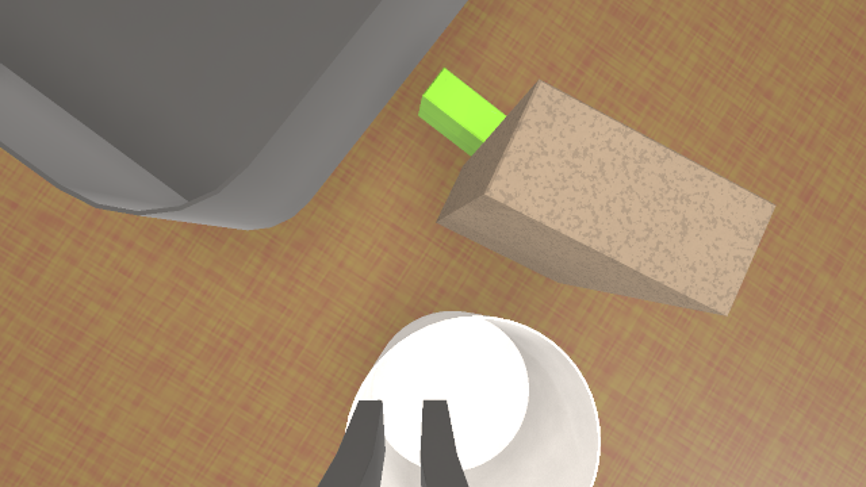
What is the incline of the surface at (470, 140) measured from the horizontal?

89 deg

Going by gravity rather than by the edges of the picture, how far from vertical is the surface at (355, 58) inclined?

0 deg

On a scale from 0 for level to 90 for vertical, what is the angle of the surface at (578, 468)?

84 deg

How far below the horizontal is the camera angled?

84 deg

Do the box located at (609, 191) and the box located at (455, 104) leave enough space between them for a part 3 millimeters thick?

yep

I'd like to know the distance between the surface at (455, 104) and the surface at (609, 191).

122 millimeters

